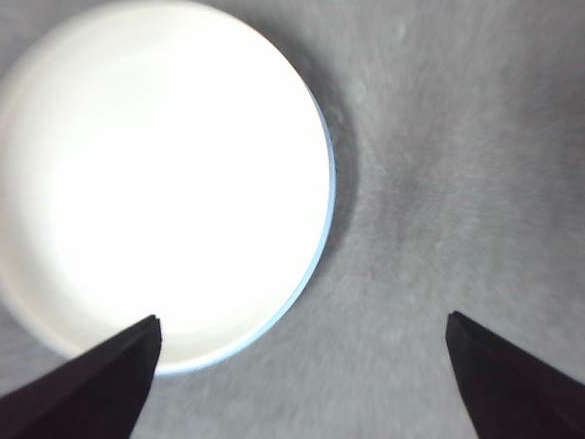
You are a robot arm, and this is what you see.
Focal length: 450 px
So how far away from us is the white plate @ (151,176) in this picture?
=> 277 mm
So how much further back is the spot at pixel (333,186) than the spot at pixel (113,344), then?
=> 134 mm
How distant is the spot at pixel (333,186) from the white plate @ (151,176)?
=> 115 mm
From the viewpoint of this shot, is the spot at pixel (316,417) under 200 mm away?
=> no
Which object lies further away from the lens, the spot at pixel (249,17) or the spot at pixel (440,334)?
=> the spot at pixel (249,17)
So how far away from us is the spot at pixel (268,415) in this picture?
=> 251 mm
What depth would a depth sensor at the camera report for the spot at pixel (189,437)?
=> 259 mm
